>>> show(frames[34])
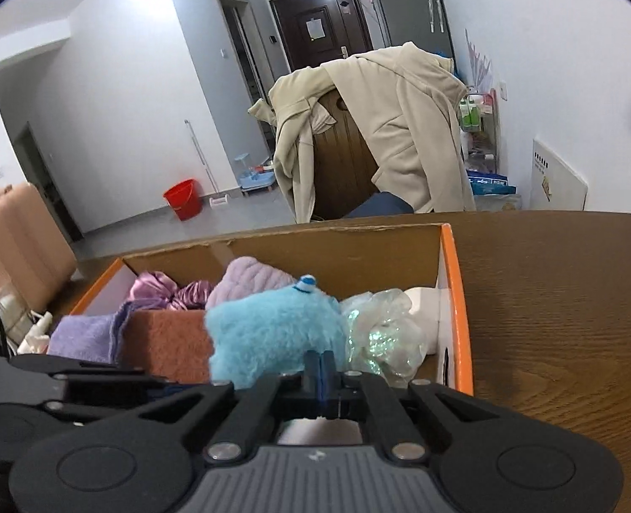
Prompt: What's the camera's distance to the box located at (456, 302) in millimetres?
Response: 134 mm.

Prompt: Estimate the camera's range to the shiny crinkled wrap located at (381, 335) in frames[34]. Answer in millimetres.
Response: 151 mm.

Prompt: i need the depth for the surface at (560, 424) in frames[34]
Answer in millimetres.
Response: 121 mm.

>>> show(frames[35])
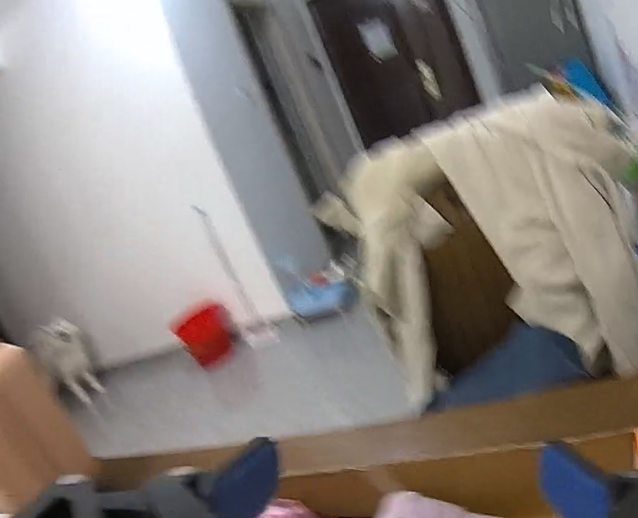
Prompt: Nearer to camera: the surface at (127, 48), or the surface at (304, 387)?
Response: The surface at (304, 387).

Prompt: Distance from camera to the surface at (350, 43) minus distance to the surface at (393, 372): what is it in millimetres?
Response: 2268 mm.

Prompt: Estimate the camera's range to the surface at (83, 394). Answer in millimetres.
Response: 3390 mm.

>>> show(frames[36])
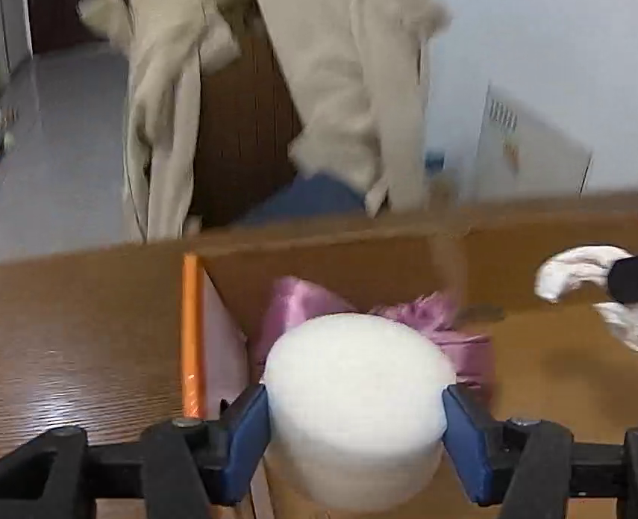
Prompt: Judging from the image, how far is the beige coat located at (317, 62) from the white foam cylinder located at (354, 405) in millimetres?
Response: 805 mm.

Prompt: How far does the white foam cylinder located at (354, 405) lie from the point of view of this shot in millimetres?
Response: 130 mm.

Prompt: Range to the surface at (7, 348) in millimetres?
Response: 315 mm.

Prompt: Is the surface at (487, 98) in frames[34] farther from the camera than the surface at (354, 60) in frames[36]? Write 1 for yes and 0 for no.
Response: 1

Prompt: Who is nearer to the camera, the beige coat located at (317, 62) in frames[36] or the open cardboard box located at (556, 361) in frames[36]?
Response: The open cardboard box.

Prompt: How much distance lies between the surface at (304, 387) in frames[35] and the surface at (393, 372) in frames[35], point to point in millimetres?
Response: 428 mm.

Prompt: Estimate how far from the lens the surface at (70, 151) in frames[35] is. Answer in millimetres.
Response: 2909 mm.

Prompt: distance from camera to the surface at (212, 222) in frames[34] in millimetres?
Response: 2426 mm.

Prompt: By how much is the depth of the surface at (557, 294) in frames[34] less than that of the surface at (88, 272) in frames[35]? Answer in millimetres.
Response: 3043 mm.

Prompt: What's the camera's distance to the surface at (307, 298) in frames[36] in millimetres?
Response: 277 mm.

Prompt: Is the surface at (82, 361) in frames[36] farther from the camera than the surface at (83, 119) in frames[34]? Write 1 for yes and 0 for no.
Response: 0

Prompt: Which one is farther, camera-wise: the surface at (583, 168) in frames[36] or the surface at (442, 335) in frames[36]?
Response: The surface at (583, 168) in frames[36].

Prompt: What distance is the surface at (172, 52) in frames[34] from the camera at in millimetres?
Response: 1958 mm.

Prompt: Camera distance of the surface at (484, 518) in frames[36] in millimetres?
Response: 230 mm.

